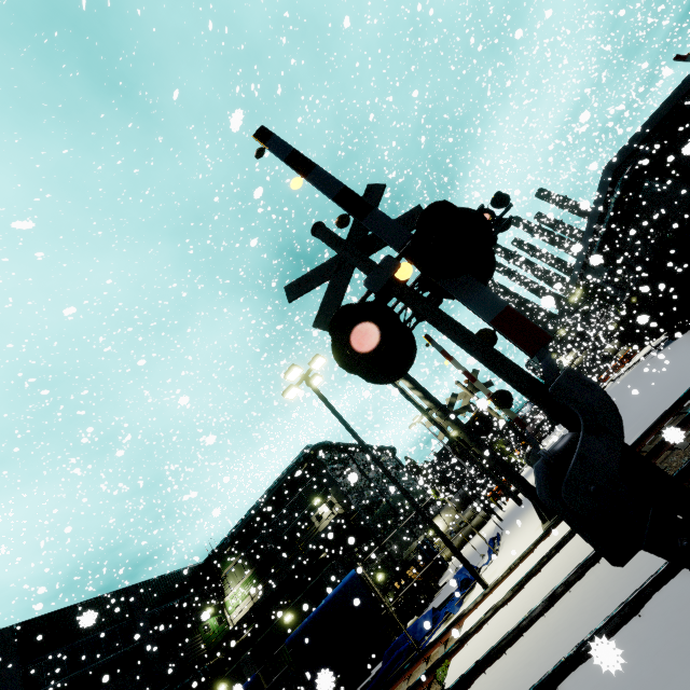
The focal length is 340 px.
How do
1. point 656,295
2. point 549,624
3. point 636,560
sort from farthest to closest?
point 656,295 → point 549,624 → point 636,560

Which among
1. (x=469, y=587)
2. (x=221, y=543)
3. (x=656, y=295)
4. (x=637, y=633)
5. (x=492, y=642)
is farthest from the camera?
(x=221, y=543)

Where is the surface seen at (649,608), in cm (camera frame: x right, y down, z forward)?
(310, 268, 351)

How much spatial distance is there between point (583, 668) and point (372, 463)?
4135cm

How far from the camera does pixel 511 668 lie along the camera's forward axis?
4.95 m

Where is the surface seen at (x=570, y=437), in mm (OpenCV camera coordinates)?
(1588, 648, 2426)

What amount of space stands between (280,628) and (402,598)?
25.8 feet

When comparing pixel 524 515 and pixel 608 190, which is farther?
pixel 608 190

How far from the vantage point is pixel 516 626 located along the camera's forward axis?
18.4 ft

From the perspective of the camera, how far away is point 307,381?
15.1 metres

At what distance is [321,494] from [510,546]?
839 inches

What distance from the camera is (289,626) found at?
21.3 meters

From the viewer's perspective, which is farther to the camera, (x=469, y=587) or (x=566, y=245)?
(x=469, y=587)

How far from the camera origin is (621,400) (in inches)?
910

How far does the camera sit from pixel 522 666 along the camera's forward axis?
475cm

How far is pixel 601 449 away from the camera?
88.9 inches

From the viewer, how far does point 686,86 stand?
24.5 m

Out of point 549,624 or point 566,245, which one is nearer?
point 549,624

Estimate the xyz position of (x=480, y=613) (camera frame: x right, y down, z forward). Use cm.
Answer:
(337, 671, 860)

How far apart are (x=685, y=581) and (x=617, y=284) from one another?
44508 mm

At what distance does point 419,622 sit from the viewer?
12.9 meters

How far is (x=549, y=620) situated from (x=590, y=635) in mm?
1830

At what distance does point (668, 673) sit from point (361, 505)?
31030 millimetres
